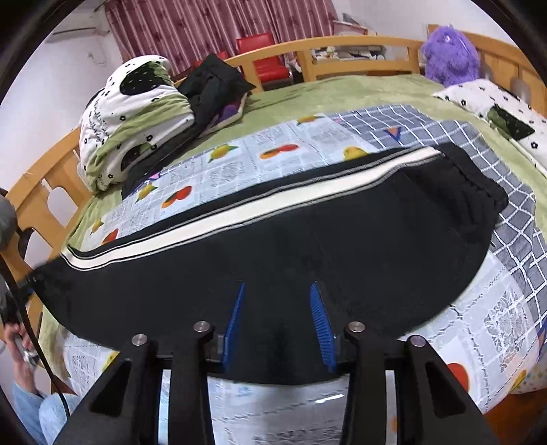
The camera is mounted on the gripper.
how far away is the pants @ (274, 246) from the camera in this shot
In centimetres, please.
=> 25.9 cm
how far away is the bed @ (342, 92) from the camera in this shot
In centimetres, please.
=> 66.1 cm
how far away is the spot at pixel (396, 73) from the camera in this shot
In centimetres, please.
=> 78.4 cm
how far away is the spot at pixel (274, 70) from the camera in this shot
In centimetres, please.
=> 141.9 cm
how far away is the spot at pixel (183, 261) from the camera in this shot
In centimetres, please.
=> 28.7 cm
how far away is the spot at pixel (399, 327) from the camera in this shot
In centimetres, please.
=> 15.8 cm
